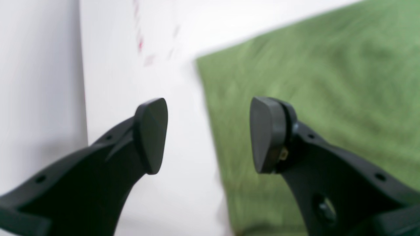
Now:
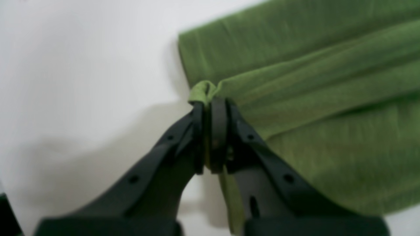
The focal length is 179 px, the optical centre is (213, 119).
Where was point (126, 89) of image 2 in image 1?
[200, 144]
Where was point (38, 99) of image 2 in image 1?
hidden
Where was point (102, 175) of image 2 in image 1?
[169, 194]
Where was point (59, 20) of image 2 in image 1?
[167, 95]
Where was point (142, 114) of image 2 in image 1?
[207, 161]
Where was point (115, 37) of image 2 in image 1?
[200, 113]
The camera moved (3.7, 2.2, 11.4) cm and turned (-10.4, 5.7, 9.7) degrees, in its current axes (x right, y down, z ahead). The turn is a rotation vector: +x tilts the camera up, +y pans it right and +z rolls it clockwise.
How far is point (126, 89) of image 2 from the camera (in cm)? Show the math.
Match in image 1: (200, 144)
Lens distortion: small
Without the rotation = (200, 144) rotated by (10.4, -5.7, -9.7) degrees = (184, 115)
Shift in x = 184 - 126 = 58 px
Pixels from centre = 184 - 213 = -29 px
Depth = (focal length * move right - pixels from centre * move ahead) / shift = (179 * 3.7 - (-29) * 11.4) / 58 = (662.3 - (-330.6)) / 58 = 992.9 / 58 = 17.1 cm
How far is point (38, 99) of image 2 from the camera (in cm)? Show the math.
Match in image 1: hidden, so can't triangulate
Depth by eye ≈ 20.8 cm
